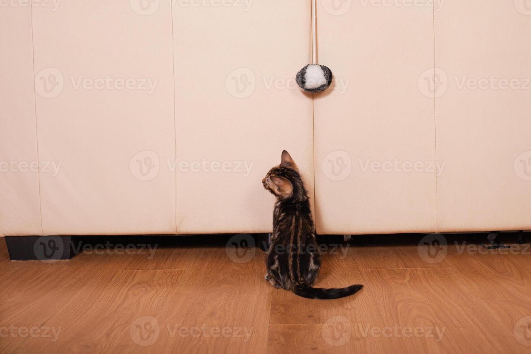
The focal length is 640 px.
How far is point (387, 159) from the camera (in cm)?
102.4
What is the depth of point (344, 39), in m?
1.007
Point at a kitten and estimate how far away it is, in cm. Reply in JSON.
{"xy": [294, 236], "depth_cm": 91.0}
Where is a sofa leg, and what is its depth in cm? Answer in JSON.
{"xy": [39, 247], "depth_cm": 106.2}
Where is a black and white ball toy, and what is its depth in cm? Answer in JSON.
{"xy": [314, 78], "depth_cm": 97.2}
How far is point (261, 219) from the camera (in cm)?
103.6
